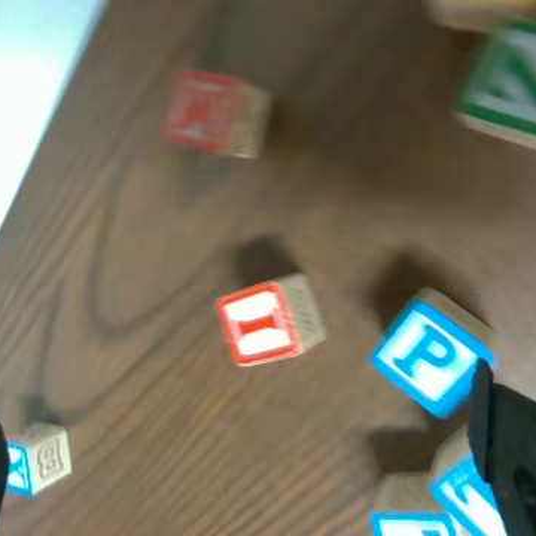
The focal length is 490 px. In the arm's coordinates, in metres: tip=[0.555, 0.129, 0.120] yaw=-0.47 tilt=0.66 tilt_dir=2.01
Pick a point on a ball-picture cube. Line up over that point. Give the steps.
Ball-picture cube: pixel (434, 347)
Where the gripper would land: (381, 339)
Gap right in the picture ≈ 0.025 m
Gap up in the picture ≈ 0.005 m
Picture right, in the arm's axes = (cos(yaw), sin(yaw)) = (cos(-0.47), sin(-0.47)) = (0.892, -0.453)
Picture up, in the arm's axes = (-sin(yaw), cos(yaw)) = (0.453, 0.892)
Move = gap right × picture right + gap up × picture up = 0.025 × (0.892, -0.453) + 0.005 × (0.453, 0.892) = (0.025, -0.007) m
Target = tip + move = (0.555, 0.129) + (0.025, -0.007) = (0.580, 0.122) m
Length of the move = √(0.025² + (-0.007)²) = 0.026 m
Lined up before moving (within 0.02 m)? 0.026 ≥ 0.02, so no
